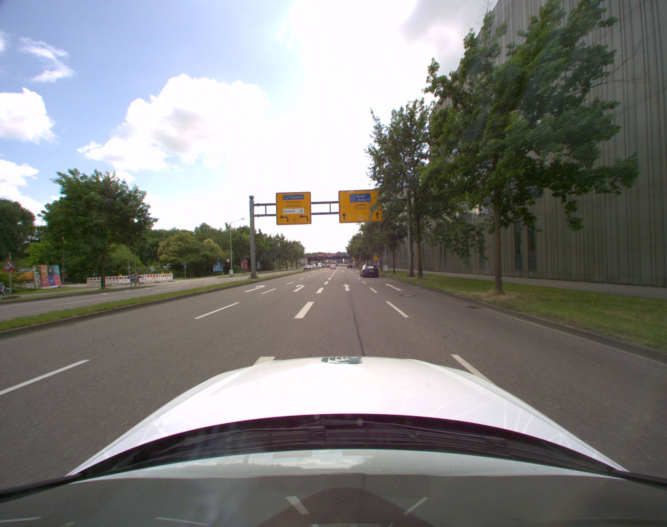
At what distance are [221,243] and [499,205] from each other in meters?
73.3

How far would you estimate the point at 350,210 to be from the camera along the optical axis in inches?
904

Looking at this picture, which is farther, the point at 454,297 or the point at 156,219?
the point at 156,219

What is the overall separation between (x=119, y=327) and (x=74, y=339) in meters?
0.92

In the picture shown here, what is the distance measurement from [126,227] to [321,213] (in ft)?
55.2

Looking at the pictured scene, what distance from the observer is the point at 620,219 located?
38.3ft

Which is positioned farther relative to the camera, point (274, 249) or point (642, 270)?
point (274, 249)

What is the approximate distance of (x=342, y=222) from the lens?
23023 millimetres

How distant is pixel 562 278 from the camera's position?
1484cm

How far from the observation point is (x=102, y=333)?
18.6 ft

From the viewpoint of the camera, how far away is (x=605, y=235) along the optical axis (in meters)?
12.3

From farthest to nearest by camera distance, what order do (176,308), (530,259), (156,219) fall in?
1. (156,219)
2. (530,259)
3. (176,308)

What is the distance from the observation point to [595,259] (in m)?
12.9

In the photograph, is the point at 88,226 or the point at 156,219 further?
the point at 156,219

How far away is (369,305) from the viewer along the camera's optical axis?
8.86m

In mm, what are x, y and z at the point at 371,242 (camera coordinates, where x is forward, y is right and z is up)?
(41538, 5582, 3174)

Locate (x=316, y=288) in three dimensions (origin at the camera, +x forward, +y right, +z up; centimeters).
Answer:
(1575, -138, -162)

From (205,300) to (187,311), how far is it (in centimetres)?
266

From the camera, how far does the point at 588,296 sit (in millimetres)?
8777

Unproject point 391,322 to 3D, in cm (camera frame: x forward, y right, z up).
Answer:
(634, 135, -152)

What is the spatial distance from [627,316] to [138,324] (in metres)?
12.0

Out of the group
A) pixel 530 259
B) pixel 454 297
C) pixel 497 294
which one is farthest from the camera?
pixel 530 259

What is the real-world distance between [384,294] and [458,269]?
19475mm
